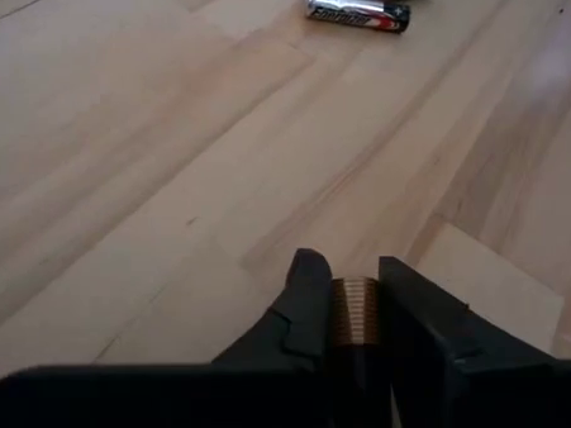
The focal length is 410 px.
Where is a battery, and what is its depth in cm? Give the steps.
Location: (358, 12)
Edge pixels: (307, 3), (410, 20)
Apparent size = sqrt((410 - 307)^2 + (20 - 3)^2) = 104 px
True size ≈ 3.8 cm
Depth = focal length * true size / apparent size = 410 * 3.8 / 104 = 15.0 cm
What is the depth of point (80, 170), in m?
0.10
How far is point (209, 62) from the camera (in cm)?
12.5
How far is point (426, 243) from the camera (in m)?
0.11
